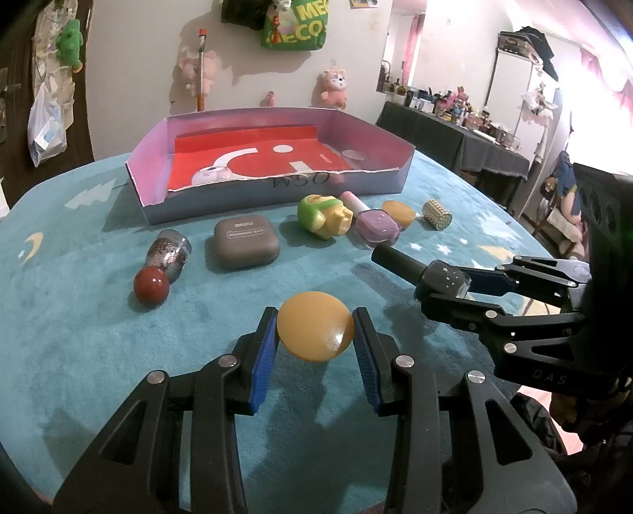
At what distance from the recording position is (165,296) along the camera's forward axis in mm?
138

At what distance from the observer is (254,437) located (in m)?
0.09

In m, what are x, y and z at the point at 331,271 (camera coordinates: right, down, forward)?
(0.013, 0.015, 0.187)

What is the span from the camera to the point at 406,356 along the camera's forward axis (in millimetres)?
78

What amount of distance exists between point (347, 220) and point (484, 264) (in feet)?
0.54

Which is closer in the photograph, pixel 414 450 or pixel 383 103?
pixel 414 450

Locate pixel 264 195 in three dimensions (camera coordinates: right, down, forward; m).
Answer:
(-0.048, -0.055, 0.227)

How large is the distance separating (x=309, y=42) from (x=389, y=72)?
0.65 metres

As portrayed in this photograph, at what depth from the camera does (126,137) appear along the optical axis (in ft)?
3.03

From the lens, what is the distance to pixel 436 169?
1.434 ft

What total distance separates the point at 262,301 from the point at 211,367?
8.6 centimetres

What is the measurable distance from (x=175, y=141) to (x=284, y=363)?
37.2cm

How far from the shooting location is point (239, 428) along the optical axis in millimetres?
94

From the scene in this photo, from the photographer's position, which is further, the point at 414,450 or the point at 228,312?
the point at 228,312

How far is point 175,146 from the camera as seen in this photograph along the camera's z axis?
1.058 feet

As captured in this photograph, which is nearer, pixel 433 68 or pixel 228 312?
pixel 228 312

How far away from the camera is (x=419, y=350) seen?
141 mm

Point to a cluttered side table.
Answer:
(454, 126)
